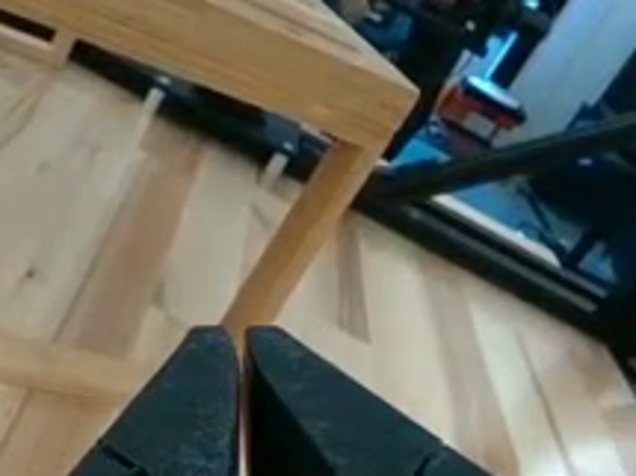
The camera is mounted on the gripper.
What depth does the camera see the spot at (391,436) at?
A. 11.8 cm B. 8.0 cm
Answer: B. 8.0 cm
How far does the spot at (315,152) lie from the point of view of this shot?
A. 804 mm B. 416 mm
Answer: A. 804 mm
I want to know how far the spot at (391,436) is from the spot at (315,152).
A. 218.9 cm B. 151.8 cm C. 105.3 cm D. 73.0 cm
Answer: D. 73.0 cm
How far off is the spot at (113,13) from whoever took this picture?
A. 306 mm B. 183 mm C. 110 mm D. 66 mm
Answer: A. 306 mm
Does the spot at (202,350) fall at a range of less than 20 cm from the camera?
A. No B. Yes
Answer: B. Yes
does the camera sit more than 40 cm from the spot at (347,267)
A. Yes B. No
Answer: A. Yes
